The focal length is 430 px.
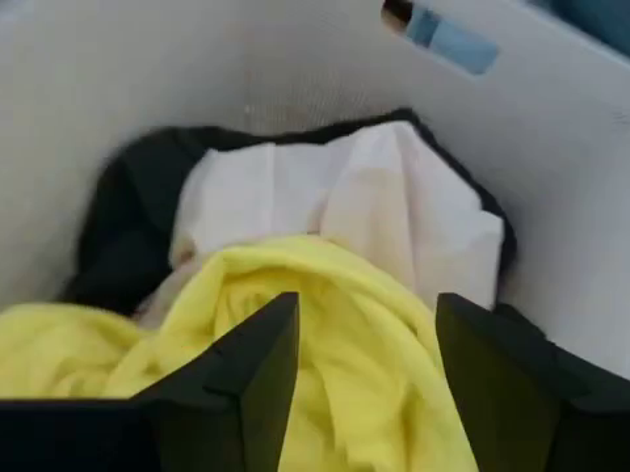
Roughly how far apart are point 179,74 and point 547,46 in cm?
23.2

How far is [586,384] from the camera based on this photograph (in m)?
0.060

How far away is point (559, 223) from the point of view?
283 millimetres

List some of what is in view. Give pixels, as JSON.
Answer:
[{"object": "white garment", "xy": [341, 197]}]

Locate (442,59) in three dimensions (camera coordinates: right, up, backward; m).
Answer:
(0.087, 0.120, -0.285)

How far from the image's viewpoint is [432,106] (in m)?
0.317

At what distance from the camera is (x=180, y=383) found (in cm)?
6.3

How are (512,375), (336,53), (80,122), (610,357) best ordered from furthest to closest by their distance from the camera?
(336,53) > (80,122) > (610,357) > (512,375)

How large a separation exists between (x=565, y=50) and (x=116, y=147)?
0.275m

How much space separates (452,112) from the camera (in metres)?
0.312

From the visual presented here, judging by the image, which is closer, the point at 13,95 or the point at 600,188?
the point at 13,95

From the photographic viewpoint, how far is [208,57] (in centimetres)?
30.4

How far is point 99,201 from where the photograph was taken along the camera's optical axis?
0.862 ft

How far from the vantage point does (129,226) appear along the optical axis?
0.825 ft

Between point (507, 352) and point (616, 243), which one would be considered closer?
point (507, 352)

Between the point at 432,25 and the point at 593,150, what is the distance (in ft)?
0.440

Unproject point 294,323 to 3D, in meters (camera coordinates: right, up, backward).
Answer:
(-0.004, -0.019, -0.094)
